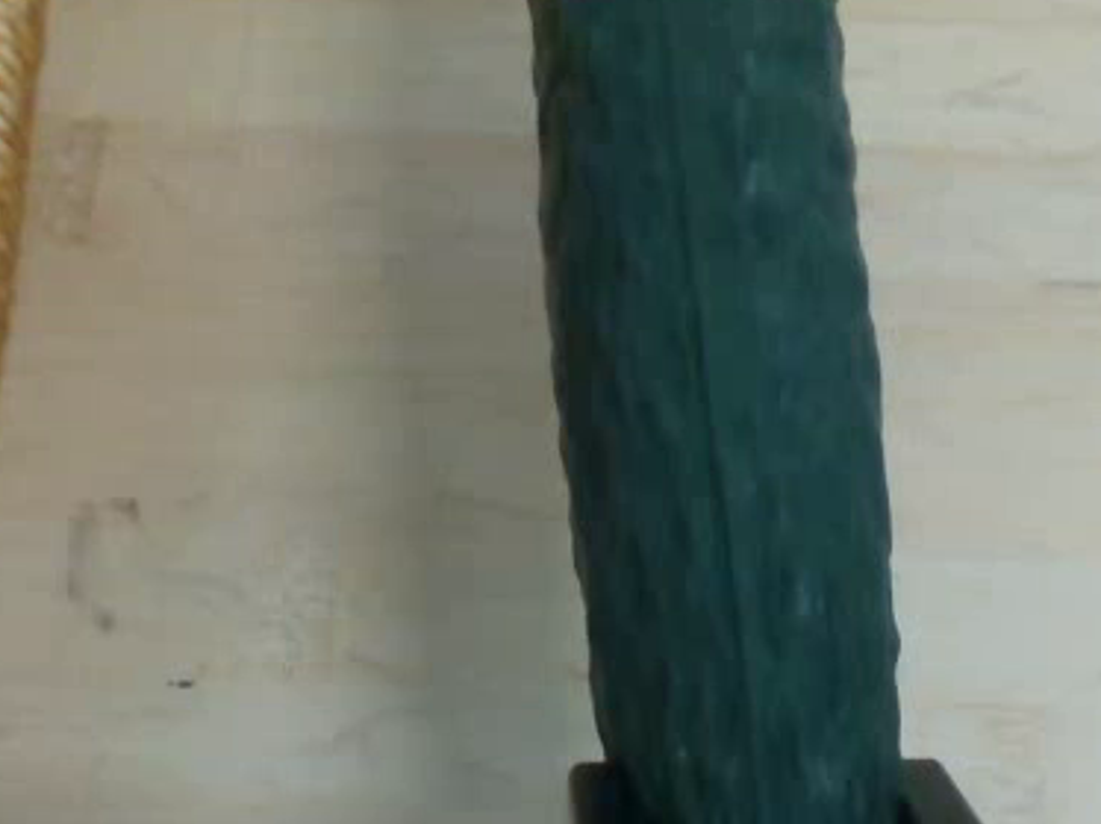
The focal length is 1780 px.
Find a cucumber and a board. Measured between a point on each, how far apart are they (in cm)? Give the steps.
Cucumber: at (728, 516), depth ≈ 17.5 cm
Board: at (269, 545), depth ≈ 27.6 cm
Offset across the image ≈ 5.7 cm
Depth offset = 27.6 - 17.5 = 10.1 cm
Straight-line distance = √(offset across the image² + depth offset²) = √(5.7² + 10.1²) = 11.6 cm
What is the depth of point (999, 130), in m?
0.298
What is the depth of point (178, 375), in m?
0.284
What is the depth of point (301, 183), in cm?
29.4
